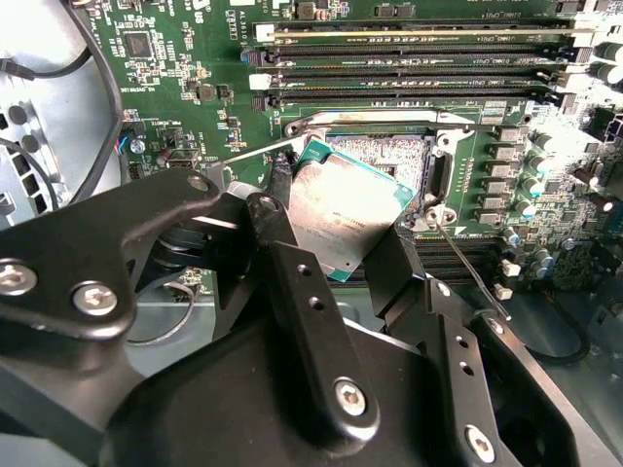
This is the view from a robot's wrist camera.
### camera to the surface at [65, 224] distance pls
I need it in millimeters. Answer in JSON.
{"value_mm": 75}

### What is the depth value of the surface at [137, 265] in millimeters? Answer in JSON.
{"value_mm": 90}

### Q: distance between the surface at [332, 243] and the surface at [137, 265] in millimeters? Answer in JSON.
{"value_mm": 78}

